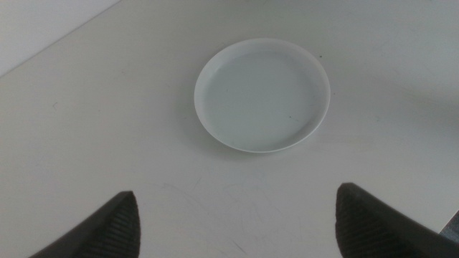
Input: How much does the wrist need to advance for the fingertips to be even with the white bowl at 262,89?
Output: 36.8 cm
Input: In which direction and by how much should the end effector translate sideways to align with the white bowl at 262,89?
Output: 4.5 cm to the right
